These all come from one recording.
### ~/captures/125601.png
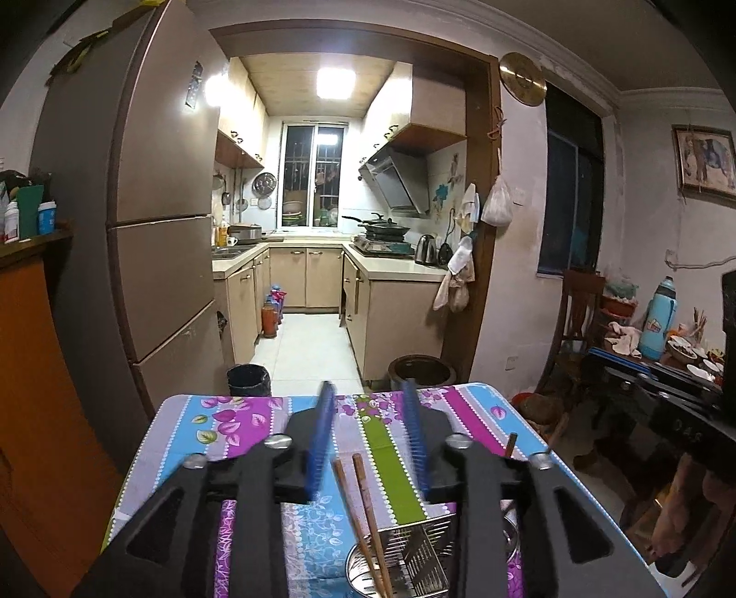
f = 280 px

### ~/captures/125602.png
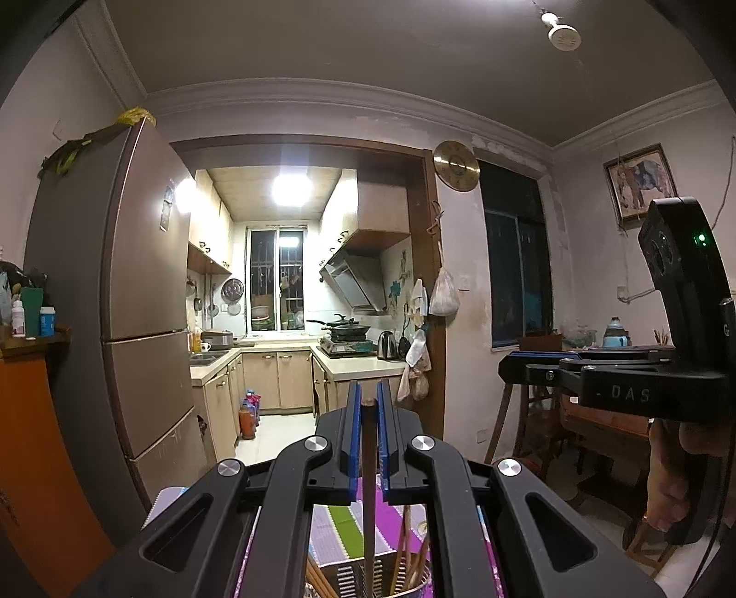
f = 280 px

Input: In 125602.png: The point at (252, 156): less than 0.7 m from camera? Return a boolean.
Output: False
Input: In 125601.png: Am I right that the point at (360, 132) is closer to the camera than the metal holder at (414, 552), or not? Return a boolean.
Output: False
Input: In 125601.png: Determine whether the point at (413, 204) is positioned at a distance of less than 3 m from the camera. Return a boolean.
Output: True
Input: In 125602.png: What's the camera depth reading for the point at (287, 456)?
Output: The camera is 0.07 m from the point at (287, 456).
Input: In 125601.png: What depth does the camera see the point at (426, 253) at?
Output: Close to 1.87 m.
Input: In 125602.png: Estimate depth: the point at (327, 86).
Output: That's 1.30 m.
